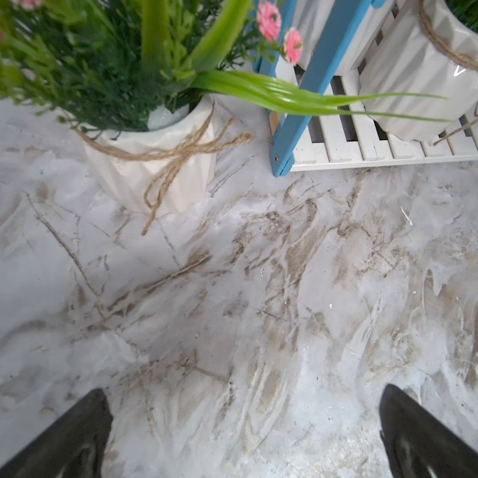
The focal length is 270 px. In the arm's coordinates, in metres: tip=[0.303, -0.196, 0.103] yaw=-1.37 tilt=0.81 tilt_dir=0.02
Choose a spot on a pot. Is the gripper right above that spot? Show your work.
Pot: pixel (155, 165)
Going straight down, the gripper lands at: (220, 375)
Gap right in the picture ≈ -0.044 m
Gap up in the picture ≈ 0.104 m
Picture right, in the arm's axes = (cos(yaw), sin(yaw)) = (cos(-1.37), sin(-1.37)) = (0.199, -0.980)
Picture up, in the arm's axes = (-sin(yaw), cos(yaw)) = (0.980, 0.199)
Move = gap right × picture right + gap up × picture up = -0.044 × (0.199, -0.980) + 0.104 × (0.980, 0.199) = (0.093, 0.064) m
Target = tip + move = (0.303, -0.196) + (0.093, 0.064) = (0.396, -0.132) m
Distance to move = √(0.093² + 0.064²) = 0.113 m
Lined up (within 0.02 m)? 0.113 ≥ 0.02, so no
